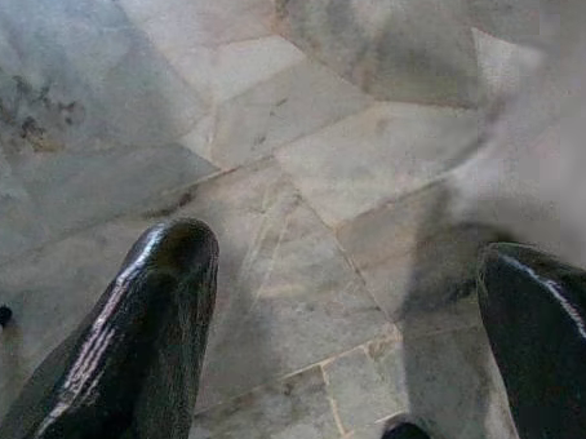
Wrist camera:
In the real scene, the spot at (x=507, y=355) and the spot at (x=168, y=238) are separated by 62 millimetres, point to point.
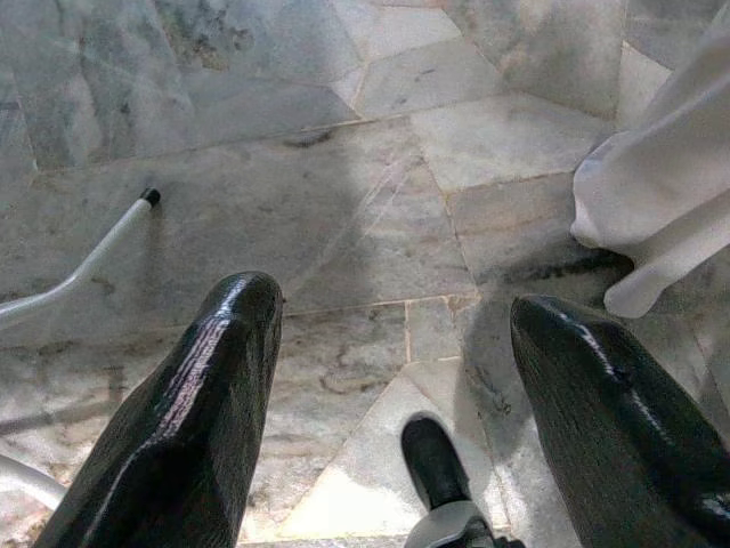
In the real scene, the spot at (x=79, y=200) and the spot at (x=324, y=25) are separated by 533 millimetres, point to point.
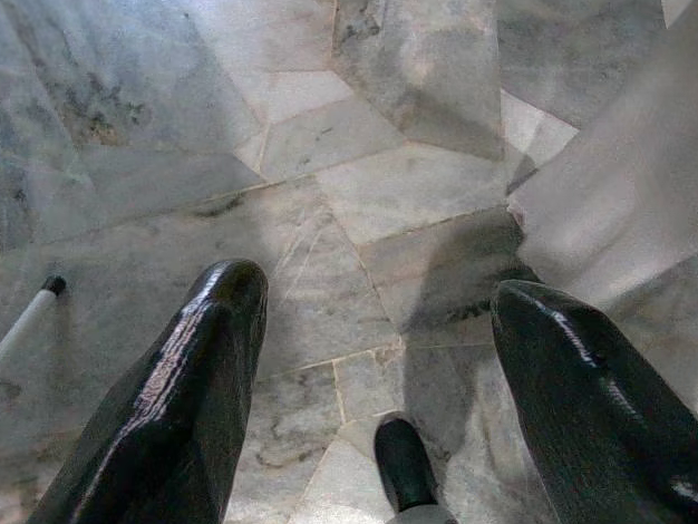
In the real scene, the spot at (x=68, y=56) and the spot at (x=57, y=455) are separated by 721 millimetres, point to point.
